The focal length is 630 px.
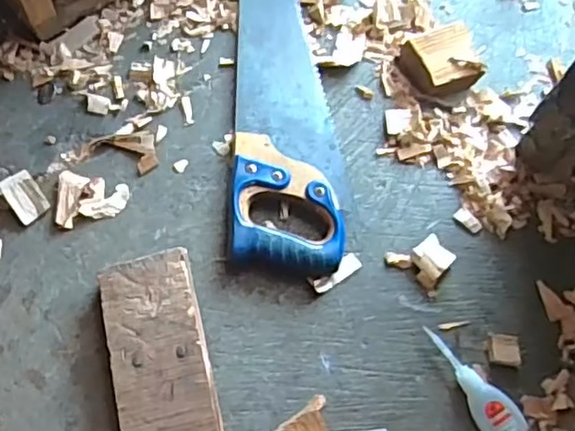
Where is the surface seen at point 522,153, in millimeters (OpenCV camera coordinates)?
(227, -61, 635)

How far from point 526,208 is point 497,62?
16.8 centimetres

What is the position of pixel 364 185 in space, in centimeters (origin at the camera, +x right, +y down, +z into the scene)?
(7.4, -3.0, 63.1)

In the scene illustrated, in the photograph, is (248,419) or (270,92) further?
(270,92)

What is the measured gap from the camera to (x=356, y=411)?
55.7 cm

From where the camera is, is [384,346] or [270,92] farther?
[270,92]

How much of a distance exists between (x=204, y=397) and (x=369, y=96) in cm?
34.6

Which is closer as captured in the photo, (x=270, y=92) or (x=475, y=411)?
(x=475, y=411)

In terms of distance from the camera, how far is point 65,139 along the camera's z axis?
621mm

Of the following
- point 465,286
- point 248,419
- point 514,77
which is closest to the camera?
point 248,419

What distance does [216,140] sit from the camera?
633 millimetres

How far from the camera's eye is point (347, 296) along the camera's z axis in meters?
0.59

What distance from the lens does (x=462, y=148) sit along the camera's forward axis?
646 mm

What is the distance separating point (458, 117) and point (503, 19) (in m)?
0.14

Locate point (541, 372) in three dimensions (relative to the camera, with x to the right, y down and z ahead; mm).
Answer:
(219, 135, 582)

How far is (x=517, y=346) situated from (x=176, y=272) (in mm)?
302

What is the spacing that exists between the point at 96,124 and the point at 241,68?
162 mm

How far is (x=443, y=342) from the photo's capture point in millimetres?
571

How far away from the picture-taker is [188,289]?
54.0 cm

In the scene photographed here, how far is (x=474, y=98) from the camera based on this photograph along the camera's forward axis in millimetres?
669

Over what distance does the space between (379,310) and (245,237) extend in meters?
0.14

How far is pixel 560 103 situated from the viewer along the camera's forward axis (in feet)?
1.84

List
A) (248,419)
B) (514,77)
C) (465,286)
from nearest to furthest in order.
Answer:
1. (248,419)
2. (465,286)
3. (514,77)
